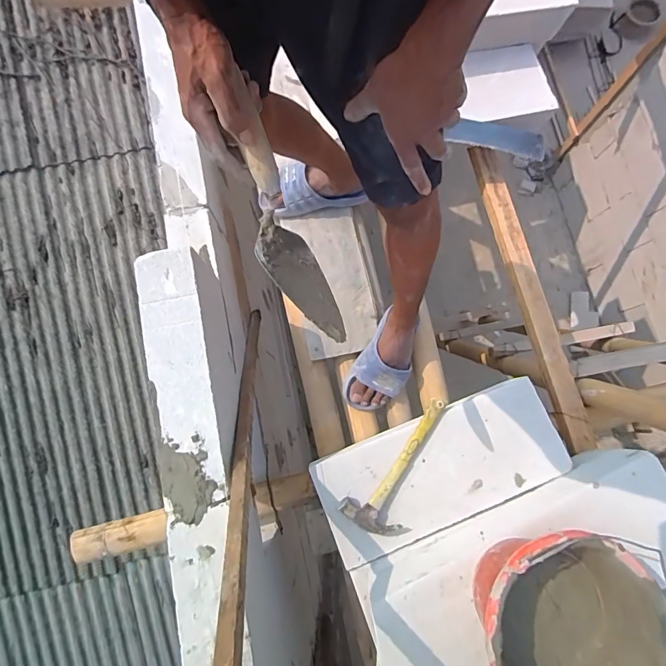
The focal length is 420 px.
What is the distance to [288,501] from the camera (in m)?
0.928

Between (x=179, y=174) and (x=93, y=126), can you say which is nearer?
(x=179, y=174)

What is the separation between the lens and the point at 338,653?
47.49 inches

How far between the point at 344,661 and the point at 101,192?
2.281m

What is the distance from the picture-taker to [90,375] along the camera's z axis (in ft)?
6.982

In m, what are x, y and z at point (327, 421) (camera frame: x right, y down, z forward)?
(-0.011, 0.190, 0.894)

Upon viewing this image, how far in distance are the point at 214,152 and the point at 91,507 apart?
2298mm

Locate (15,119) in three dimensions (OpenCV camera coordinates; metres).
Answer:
(-1.614, -1.084, 2.115)

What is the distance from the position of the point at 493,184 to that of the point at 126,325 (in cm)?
185.8

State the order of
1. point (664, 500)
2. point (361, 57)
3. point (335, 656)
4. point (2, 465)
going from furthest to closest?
1. point (2, 465)
2. point (335, 656)
3. point (664, 500)
4. point (361, 57)

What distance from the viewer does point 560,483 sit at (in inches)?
30.13

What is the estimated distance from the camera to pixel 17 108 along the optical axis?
6.962 ft

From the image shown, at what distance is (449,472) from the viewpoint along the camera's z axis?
0.797 metres

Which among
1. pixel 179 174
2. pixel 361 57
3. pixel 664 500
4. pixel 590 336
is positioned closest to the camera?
pixel 361 57

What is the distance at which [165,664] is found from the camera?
7.176 feet

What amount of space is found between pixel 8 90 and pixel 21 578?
8.109 feet

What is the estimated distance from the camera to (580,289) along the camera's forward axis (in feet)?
8.426

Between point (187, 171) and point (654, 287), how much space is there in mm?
2335

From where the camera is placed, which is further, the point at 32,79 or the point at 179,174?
the point at 32,79

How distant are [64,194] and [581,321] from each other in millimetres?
2976

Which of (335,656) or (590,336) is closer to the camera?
(335,656)

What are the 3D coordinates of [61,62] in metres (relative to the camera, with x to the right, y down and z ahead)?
(-1.400, -1.393, 2.146)

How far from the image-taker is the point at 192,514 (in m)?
0.609
